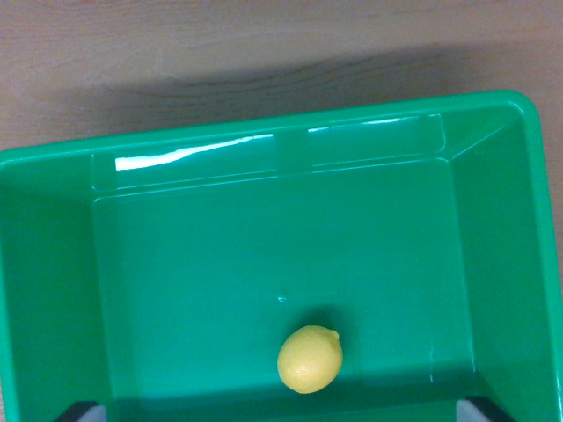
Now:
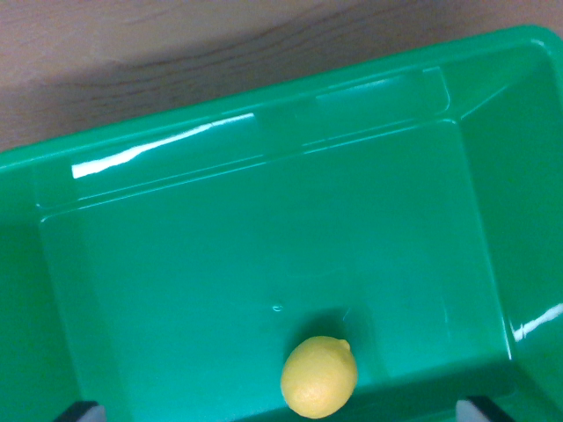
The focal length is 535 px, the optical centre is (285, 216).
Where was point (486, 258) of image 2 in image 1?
[462, 277]
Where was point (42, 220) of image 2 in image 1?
[95, 200]
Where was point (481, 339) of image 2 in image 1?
[450, 346]
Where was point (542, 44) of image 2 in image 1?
[519, 106]
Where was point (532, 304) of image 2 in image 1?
[494, 318]
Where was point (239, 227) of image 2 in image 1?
[258, 226]
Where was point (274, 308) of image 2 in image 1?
[279, 298]
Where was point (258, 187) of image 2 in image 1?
[277, 195]
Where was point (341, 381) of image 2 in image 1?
[328, 363]
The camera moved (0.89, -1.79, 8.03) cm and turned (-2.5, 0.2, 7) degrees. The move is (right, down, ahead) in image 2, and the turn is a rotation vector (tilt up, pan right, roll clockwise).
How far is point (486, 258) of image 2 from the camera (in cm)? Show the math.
Same point in image 1: (462, 277)
Lens distortion: small
Without the rotation = (462, 277) rotated by (2.5, -0.2, -7) degrees = (464, 232)
Parallax in y = 232 − 258 = -26 px
Pixels from centre = 232 − 216 = 16 px
Depth = (focal length × move down − pixels from centre × move ahead) / parallax = (535 × (-1.79) − 16 × 8.03) / (-26) = (-957.65 − 128.48) / (-26) = -1086.13 / (-26) = 41.8 cm
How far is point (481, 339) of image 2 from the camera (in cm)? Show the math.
Same point in image 1: (450, 346)
Lens distortion: small
Without the rotation = (450, 346) rotated by (2.5, -0.2, -7) degrees = (460, 301)
Parallax in y = 301 − 339 = -38 px
Pixels from centre = 301 − 216 = 85 px
Depth = (focal length × move down − pixels from centre × move ahead) / parallax = (535 × (-1.79) − 85 × 8.03) / (-38) = (-957.65 − 682.55) / (-38) = -1640.2 / (-38) = 43.2 cm
